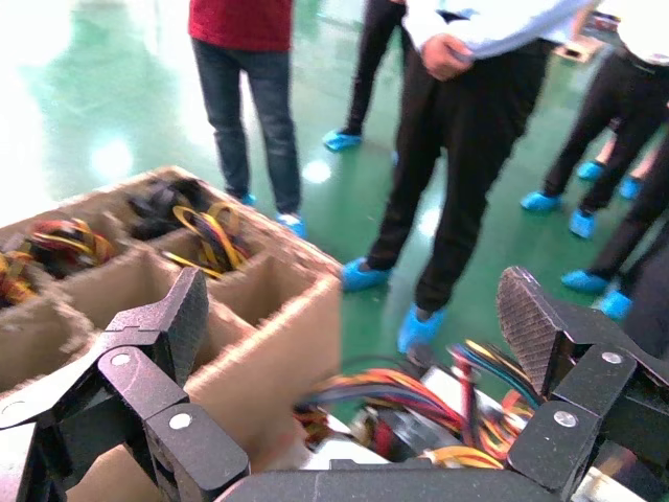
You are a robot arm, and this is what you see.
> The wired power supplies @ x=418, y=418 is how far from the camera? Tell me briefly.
About 13.6in from the camera.
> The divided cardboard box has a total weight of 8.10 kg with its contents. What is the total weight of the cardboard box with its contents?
The cardboard box weighs 8.10 kg with its contents.
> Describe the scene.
A black two-fingered gripper is open above bundles of colorful wires, next to a divided cardboard box that has more wired items in some of its compartments. Several people stand in the background on a shiny green floor, wearing blue shoe covers.
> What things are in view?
Divided cardboard box, colorful wires, black gripper, people, blue shoe covers, green floor.
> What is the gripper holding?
Nothing, it appears empty.
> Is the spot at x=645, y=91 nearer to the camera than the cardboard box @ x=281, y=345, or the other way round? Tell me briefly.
The cardboard box @ x=281, y=345 is in front.
